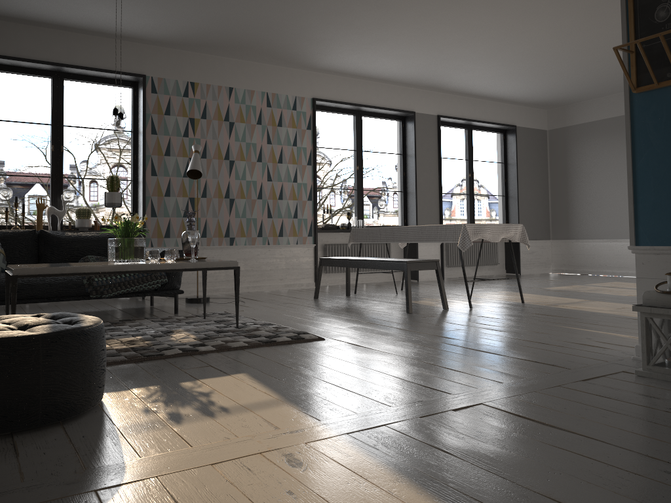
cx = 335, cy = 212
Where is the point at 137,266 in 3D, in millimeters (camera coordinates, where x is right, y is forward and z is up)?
(-1312, 3836, -360)

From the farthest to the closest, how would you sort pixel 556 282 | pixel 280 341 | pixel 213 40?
pixel 556 282, pixel 213 40, pixel 280 341

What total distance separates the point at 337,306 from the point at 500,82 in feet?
16.1

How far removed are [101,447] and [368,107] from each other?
7155 millimetres

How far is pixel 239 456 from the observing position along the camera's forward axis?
5.73ft

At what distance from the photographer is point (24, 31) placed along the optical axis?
6.20 metres

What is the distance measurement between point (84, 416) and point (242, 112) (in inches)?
224

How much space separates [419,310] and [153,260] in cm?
239

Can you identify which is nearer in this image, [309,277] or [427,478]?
[427,478]

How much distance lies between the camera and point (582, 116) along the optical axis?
33.1ft

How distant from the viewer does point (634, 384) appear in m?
2.53

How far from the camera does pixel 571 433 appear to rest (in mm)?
1925

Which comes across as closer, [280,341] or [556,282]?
[280,341]

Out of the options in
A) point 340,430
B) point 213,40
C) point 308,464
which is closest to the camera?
point 308,464

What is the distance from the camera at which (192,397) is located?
2415 millimetres

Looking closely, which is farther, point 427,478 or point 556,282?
point 556,282

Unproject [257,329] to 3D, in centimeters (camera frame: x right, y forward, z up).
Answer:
(-55, 408, -83)

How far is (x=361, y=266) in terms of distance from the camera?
5.74m

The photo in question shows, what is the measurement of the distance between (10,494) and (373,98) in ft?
25.1

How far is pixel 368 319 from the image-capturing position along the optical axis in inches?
186

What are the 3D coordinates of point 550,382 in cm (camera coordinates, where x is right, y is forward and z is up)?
(96, 258, -76)

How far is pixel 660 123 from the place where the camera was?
2.97 metres

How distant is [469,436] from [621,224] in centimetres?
868
